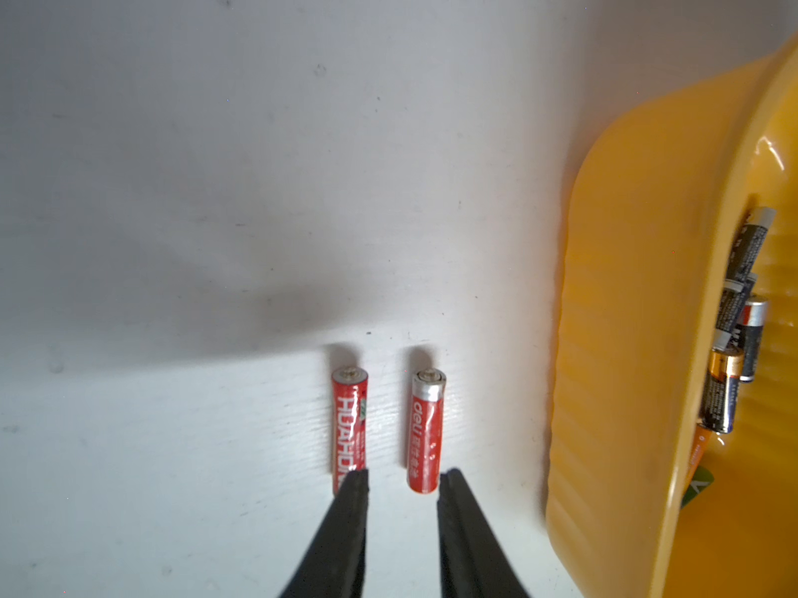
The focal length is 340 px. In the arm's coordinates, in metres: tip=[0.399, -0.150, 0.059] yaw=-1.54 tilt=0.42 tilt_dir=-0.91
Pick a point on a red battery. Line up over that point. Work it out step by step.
Red battery: pixel (429, 380)
Going straight down, the gripper lands at: (370, 404)
Gap right in the image: about 0.020 m
Gap up in the image: about 0.011 m
Image right, in the arm's axes = (cos(yaw), sin(yaw)) = (cos(-1.54), sin(-1.54)) = (0.031, -1.000)
Image up, in the arm's axes = (-sin(yaw), cos(yaw)) = (1.000, 0.031)
Move = gap right * image right + gap up * image up = 0.020 * (0.031, -1.000) + 0.011 * (1.000, 0.031) = (0.012, -0.020) m
Goal = tip + move = (0.399, -0.150) + (0.012, -0.020) = (0.411, -0.170) m
Length of the move = sqrt(0.012^2 + (-0.020)^2) = 0.023 m
Lined up before the move (within 0.02 m)? 0.023 >= 0.02, so no
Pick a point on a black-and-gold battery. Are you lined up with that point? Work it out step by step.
Black-and-gold battery: pixel (725, 368)
Going straight down, the gripper lands at: (370, 404)
Gap right in the image: about 0.198 m
Gap up in the image: about -0.010 m (measured parallel to the ground, though from here the point appears above the landing spot)
Image right, in the arm's axes = (cos(yaw), sin(yaw)) = (cos(-1.54), sin(-1.54)) = (0.031, -1.000)
Image up, in the arm's axes = (-sin(yaw), cos(yaw)) = (1.000, 0.031)
Move = gap right * image right + gap up * image up = 0.198 * (0.031, -1.000) + (-0.010) * (1.000, 0.031) = (-0.004, -0.198) m
Goal = tip + move = (0.399, -0.150) + (-0.004, -0.198) = (0.395, -0.348) m
Length of the move = sqrt((-0.004)^2 + (-0.198)^2) = 0.198 m
Lined up (within 0.02 m)? 0.198 >= 0.02, so no
